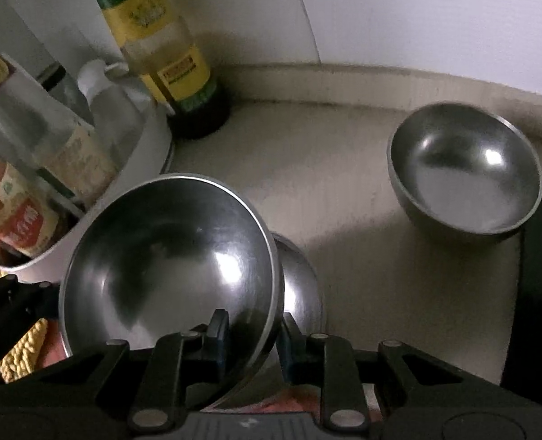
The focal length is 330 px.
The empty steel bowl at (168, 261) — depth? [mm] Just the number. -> 167
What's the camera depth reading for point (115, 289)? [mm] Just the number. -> 158
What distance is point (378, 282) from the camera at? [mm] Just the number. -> 225
